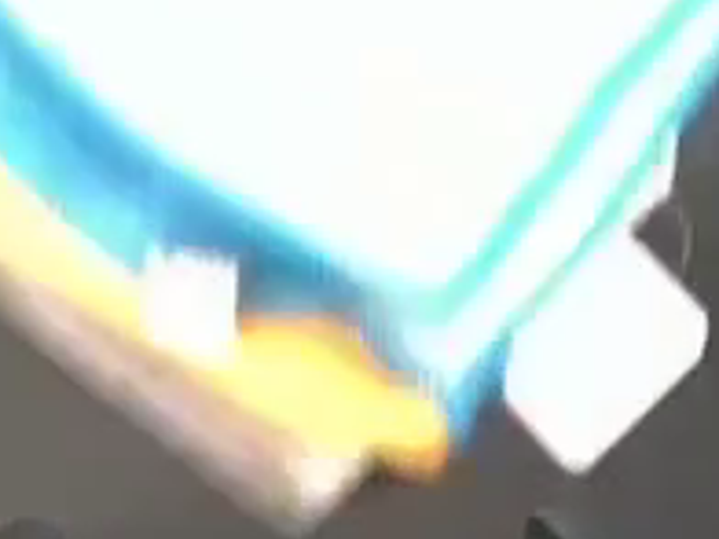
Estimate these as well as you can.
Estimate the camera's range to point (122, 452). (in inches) 10.4 inches
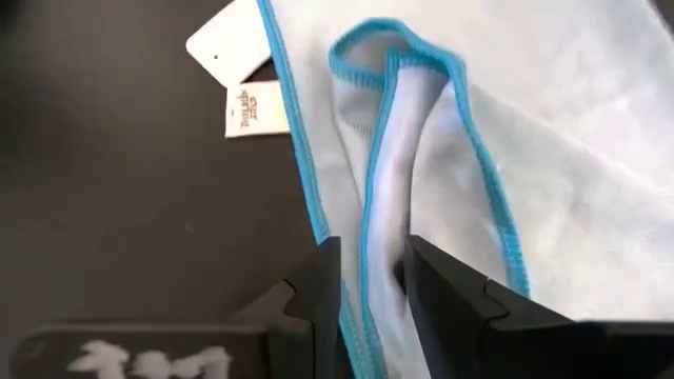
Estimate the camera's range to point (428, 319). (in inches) 3.3 inches
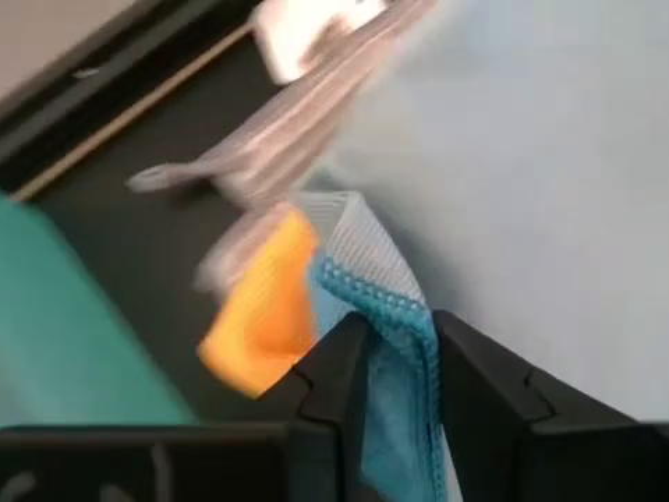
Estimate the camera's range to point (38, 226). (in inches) 6.9 inches
